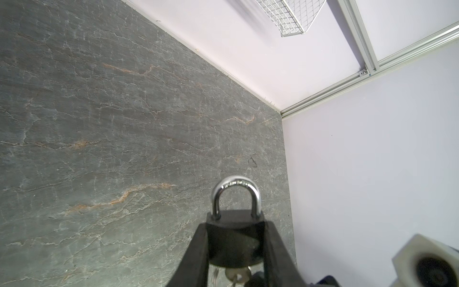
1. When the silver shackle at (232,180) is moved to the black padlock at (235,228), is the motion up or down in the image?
Down
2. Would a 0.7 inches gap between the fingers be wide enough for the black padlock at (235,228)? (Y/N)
N
